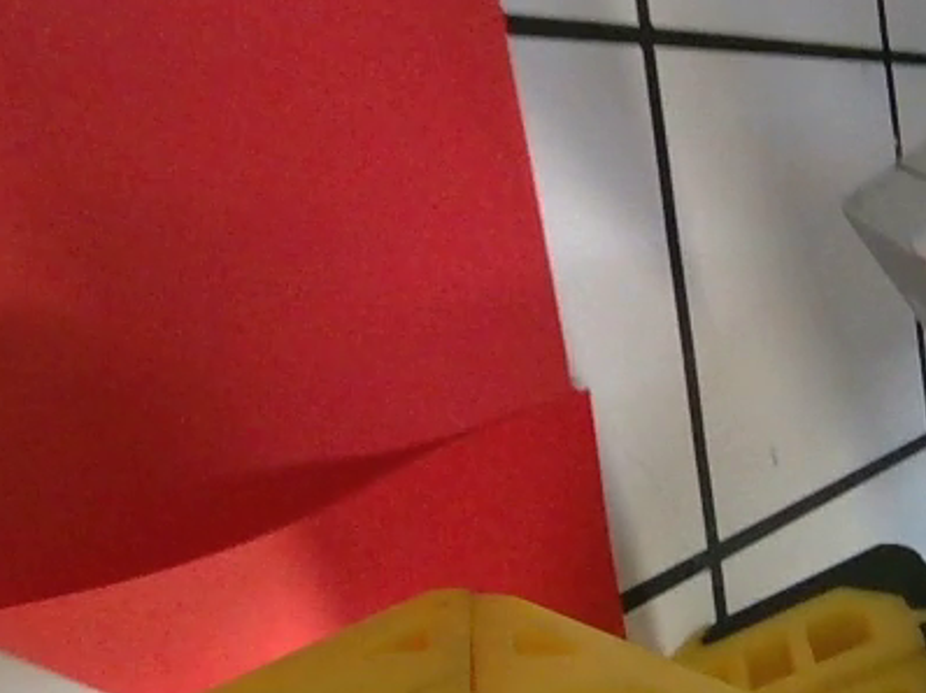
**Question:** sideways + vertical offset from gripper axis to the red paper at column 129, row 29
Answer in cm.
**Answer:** left: 4.0 centimetres / up: 5.3 centimetres

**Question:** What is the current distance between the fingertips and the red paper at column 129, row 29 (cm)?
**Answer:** 8.0 centimetres

